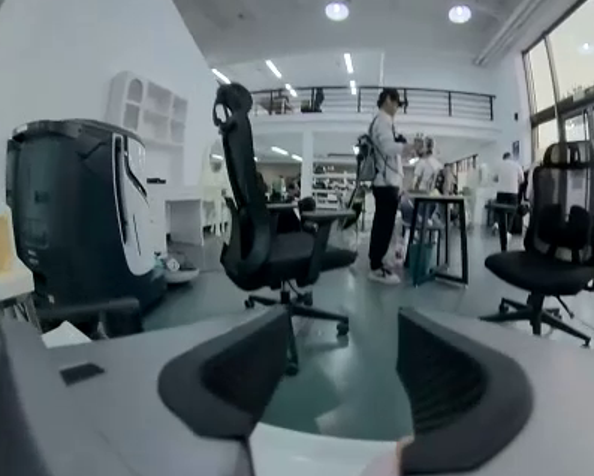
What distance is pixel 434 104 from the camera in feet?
14.785

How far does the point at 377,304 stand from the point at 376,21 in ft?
20.863

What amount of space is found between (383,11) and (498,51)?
3145 mm

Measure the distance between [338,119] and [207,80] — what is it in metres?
3.446

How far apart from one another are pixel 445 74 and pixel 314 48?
3.607m

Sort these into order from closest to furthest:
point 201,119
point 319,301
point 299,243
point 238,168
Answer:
point 238,168 < point 299,243 < point 319,301 < point 201,119

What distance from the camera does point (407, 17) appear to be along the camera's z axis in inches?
137.64

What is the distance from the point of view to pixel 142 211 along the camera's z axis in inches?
49.60

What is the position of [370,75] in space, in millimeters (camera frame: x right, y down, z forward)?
(1852, -4322, 4823)

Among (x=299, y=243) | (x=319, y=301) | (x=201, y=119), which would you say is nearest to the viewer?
(x=299, y=243)

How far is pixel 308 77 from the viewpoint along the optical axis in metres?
5.321

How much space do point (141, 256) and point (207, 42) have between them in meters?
6.879

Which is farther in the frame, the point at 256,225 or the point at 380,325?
the point at 380,325

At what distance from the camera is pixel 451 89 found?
4.248m

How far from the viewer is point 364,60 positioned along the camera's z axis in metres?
4.590

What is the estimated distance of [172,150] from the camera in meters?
2.615

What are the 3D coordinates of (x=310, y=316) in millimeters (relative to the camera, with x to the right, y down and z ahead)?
(65, 424, 1223)

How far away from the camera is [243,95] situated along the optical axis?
2.546ft

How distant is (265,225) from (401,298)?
1.236 metres

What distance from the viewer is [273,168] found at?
6.249m

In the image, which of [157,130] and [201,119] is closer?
[157,130]

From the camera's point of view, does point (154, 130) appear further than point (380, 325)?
Yes

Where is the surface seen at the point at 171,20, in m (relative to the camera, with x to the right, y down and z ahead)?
(-1.778, -2.617, 1.961)
